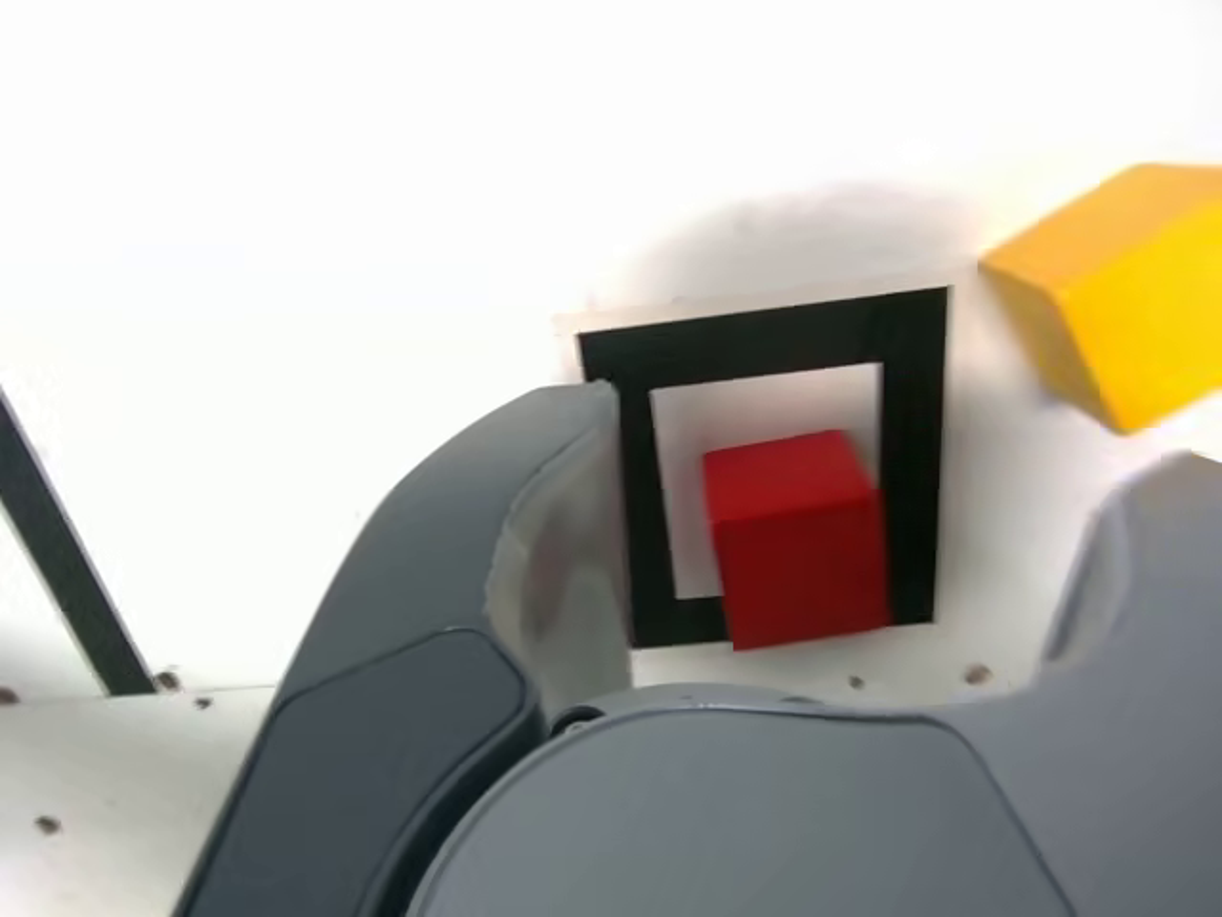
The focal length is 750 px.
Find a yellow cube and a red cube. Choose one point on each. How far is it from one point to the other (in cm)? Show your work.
Yellow cube: at (1135, 289), depth ≈ 14.8 cm
Red cube: at (799, 535), depth ≈ 17.7 cm
Gap across the image ≈ 8.0 cm
Depth gap = 17.7 - 14.8 = 2.9 cm
Straight-line distance = sqrt(gap across the image^2 + depth gap^2) = sqrt(8.0^2 + 2.9^2) = 8.5 cm
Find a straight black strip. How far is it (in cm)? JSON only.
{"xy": [67, 566], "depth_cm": 24.1}
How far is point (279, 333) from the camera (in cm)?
20.4
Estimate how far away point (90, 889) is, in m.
0.311
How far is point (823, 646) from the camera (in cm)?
23.7
